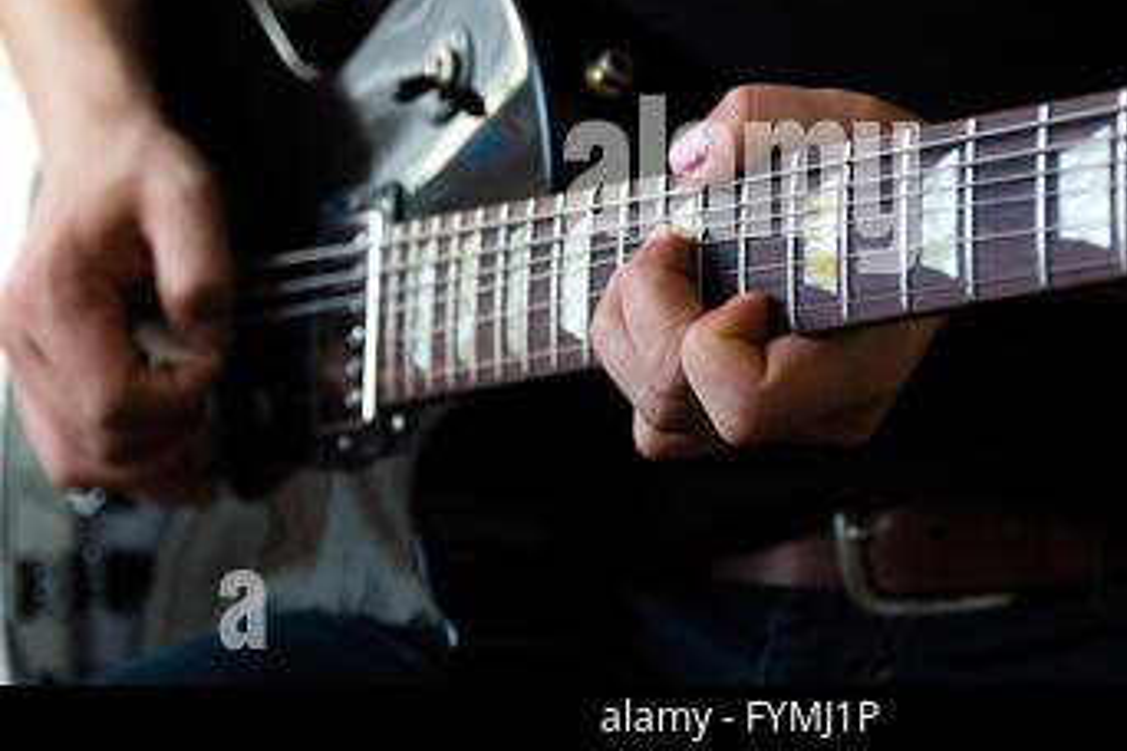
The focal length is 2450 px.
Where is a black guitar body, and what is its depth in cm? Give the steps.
Location: (406, 159)
Edges: (347, 1), (532, 660)
Apparent size = sqrt((532 - 347)^2 + (660 - 1)^2) = 684 px
Real size ≈ 21.2 cm
Distance from the camera = focal length * real size / apparent size = 2450 * 21.2 / 684 = 75.9 cm
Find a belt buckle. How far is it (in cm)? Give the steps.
Location: (894, 604)
Edges: (835, 551), (1010, 604)
Apparent size = sqrt((1010 - 835)^2 + (604 - 551)^2) = 183 px
Real size ≈ 5.3 cm
Distance from the camera = focal length * real size / apparent size = 2450 * 5.3 / 183 = 71.0 cm
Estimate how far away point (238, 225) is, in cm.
82.8
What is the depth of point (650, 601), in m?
0.748
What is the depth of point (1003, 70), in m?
0.703
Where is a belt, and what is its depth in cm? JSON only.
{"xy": [957, 558], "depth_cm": 71.0}
